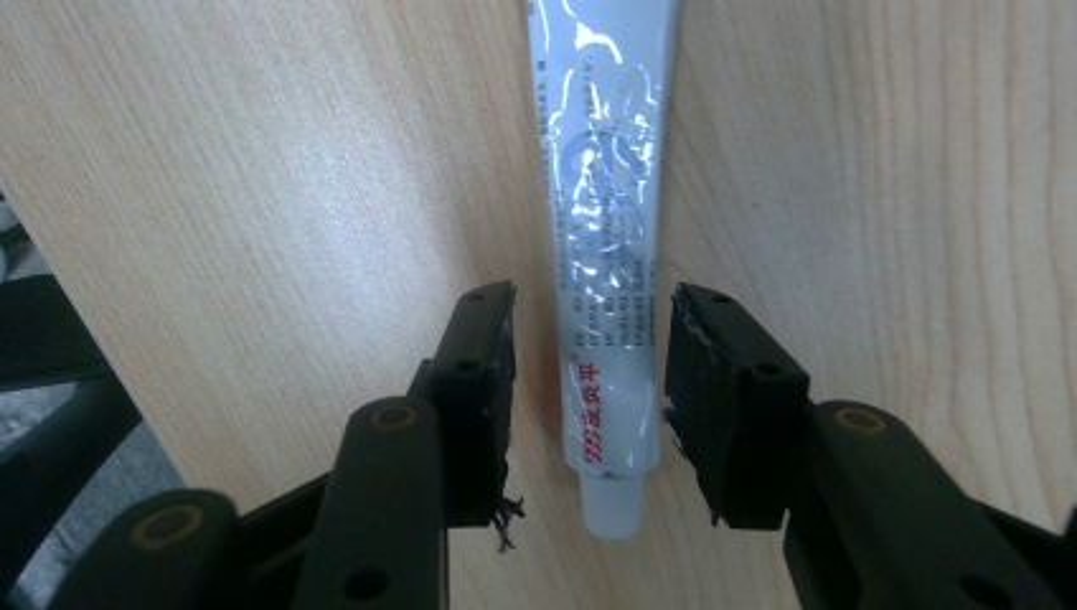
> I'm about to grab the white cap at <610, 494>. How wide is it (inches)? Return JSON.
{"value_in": 0.5}
